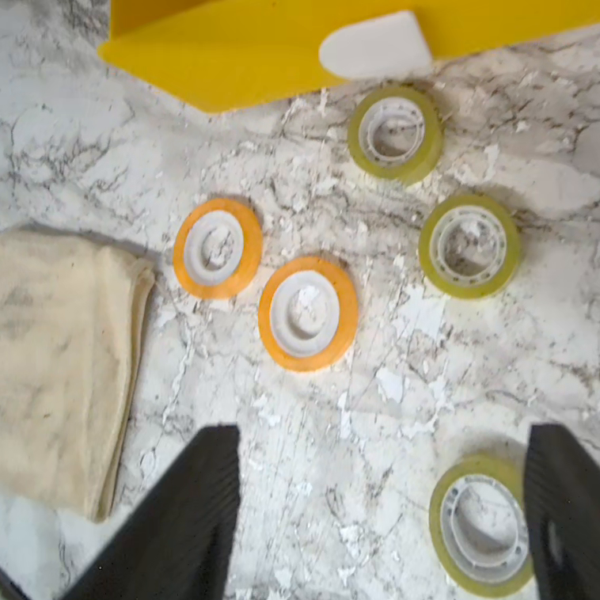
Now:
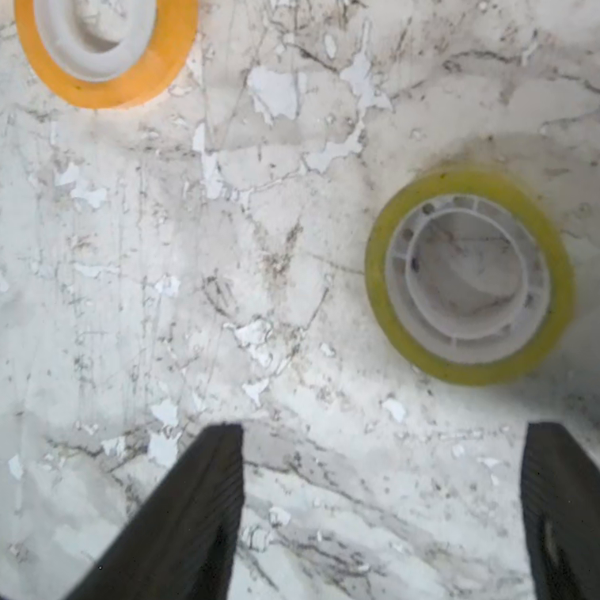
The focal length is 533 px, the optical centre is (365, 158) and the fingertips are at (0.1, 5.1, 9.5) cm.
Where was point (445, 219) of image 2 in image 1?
[476, 487]
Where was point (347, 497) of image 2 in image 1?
out of view
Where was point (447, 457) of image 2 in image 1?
out of view
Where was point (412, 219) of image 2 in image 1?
[458, 484]
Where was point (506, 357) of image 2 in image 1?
[501, 582]
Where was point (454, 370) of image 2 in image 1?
[471, 584]
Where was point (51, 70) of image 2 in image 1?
[271, 341]
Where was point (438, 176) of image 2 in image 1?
[475, 462]
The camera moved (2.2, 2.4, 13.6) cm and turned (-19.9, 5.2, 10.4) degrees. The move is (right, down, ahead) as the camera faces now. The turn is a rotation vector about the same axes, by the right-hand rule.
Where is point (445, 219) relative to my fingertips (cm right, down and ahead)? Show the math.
Same point in image 1: (476, 487)
Lens distortion: small, but non-square pixels can throw off triangulation
Depth by eye ≈ 13.4 cm
Right of the camera = (x - centre x) * depth / focal length = (445 - 365) * 13.4 / 533 = 2.0 cm
Down from the camera = (y - centre y) * depth / focal length = (219 - 158) * 13.4 / 533 = 1.5 cm
Offset = (right, down, depth) - fingertips = (2.0, 1.5, 13.4) - (0.1, 5.1, 9.5) = (1.9, -3.6, 3.9) cm
Between the fingers? no
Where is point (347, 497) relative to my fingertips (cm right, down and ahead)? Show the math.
Same point in image 1: out of view, so can't triangulate
Depth by eye ≈ 14.7 cm
Right of the camera ≈ -0.5 cm
Down from the camera ≈ 8.7 cm
Offset = (right, down, depth) - fingertips = (-0.5, 8.7, 14.7) - (0.1, 5.1, 9.5) = (-0.6, 3.6, 5.2) cm
Between the fingers? no
